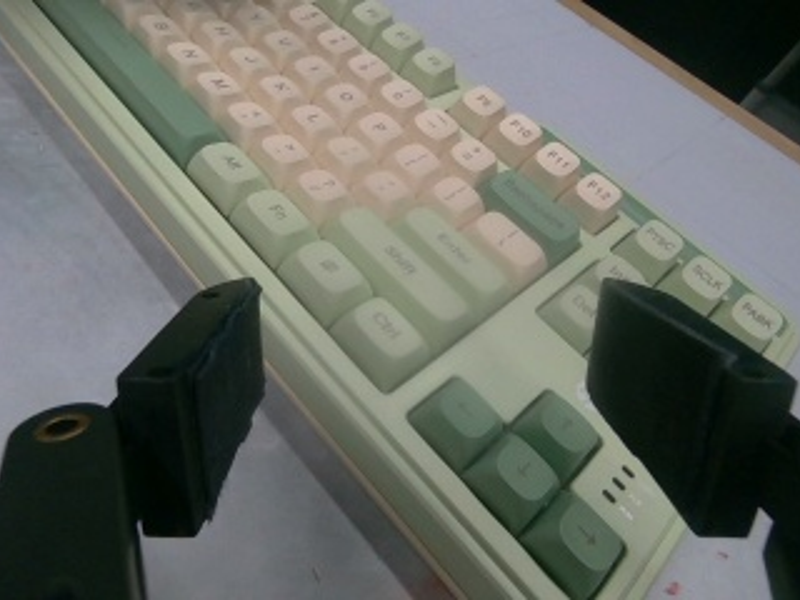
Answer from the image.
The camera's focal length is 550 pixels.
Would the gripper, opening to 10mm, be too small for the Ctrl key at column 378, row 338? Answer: Yes
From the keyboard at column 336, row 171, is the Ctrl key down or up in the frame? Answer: Down
